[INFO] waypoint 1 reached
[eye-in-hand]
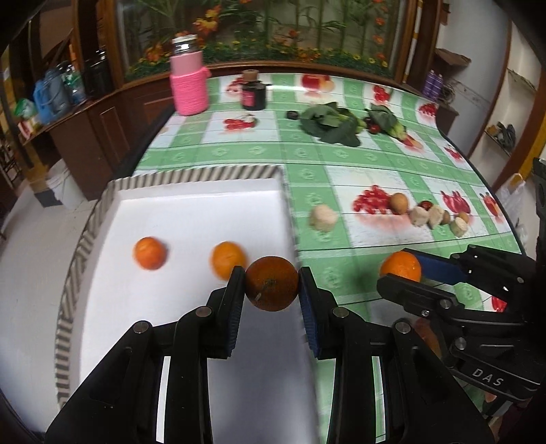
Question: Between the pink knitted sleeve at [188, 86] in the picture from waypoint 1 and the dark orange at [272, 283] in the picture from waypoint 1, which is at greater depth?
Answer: The pink knitted sleeve.

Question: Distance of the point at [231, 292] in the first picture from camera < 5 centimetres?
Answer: No.

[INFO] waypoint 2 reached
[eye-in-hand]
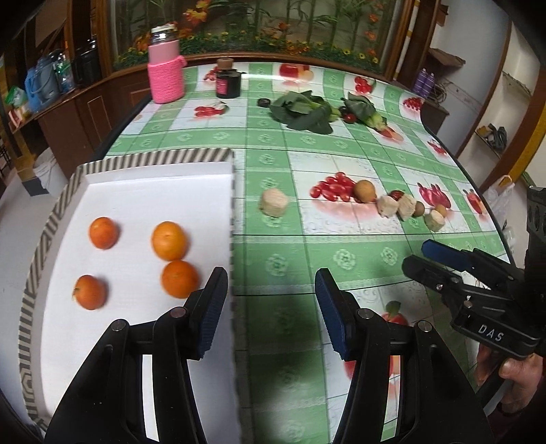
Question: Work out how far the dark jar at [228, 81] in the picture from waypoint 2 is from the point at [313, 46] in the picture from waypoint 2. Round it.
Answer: 99 centimetres.

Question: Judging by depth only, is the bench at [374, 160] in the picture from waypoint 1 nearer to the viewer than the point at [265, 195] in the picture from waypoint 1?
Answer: No.

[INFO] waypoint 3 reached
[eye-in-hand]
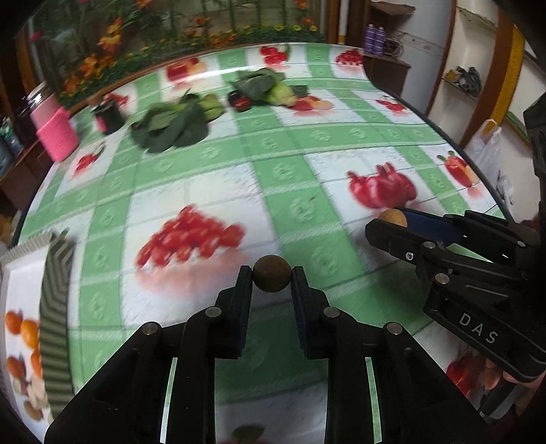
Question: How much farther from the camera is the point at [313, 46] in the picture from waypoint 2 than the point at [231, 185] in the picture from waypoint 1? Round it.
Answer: 66 centimetres.

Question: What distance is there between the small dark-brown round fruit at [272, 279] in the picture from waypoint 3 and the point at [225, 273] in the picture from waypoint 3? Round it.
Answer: 5 centimetres.

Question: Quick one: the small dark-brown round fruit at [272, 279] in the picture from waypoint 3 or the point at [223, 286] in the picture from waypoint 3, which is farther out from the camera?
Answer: The point at [223, 286] in the picture from waypoint 3.

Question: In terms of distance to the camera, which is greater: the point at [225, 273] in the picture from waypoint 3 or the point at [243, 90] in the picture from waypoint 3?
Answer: The point at [243, 90] in the picture from waypoint 3.

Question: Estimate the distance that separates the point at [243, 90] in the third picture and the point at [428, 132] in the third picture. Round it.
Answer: 33 centimetres.

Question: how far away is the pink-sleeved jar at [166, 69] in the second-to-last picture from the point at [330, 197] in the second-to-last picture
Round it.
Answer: 41 centimetres.

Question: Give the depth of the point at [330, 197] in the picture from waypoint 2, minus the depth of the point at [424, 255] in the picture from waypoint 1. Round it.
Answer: 12 centimetres.

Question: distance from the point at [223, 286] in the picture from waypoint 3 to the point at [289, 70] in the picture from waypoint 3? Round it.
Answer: 45 centimetres.

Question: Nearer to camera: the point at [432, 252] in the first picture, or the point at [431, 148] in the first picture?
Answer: The point at [432, 252] in the first picture.

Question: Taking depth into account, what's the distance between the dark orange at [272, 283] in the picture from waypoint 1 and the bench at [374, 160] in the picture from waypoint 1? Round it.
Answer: 31 centimetres.

